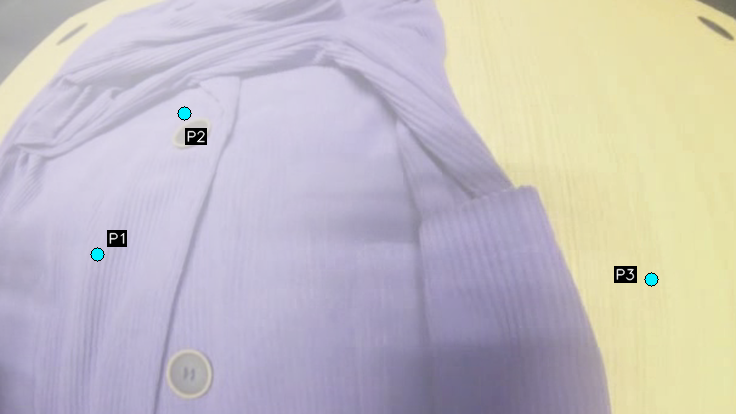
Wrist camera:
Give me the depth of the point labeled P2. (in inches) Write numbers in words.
Eight inches.
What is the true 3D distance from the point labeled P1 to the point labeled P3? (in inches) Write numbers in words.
Ten inches.
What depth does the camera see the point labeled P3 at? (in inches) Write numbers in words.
Five inches.
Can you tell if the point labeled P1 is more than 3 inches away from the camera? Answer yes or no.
Yes.
